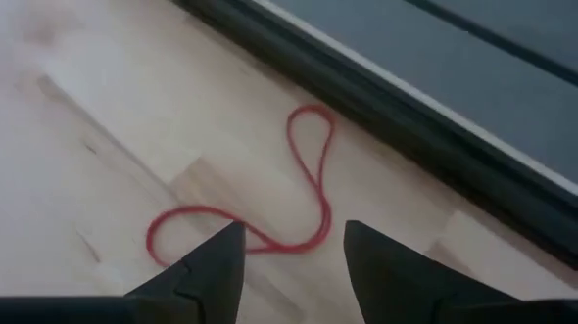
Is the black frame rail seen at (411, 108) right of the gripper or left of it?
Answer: Should be right.
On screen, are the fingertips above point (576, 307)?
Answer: Yes.
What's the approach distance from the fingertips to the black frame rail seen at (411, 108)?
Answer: 7.1 centimeters from the fingertips.
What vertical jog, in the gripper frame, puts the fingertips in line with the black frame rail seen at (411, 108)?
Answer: Move the gripper 3.2 centimeters up.
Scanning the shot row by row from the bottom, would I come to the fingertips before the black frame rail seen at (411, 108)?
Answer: Yes.
